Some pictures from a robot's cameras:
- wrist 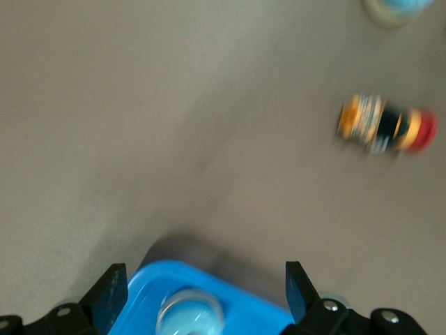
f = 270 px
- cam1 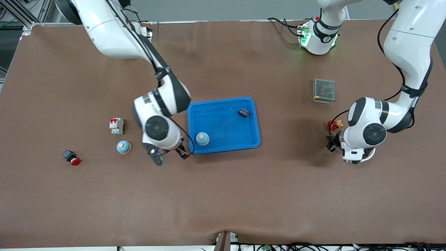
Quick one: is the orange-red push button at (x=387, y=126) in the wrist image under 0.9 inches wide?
nope
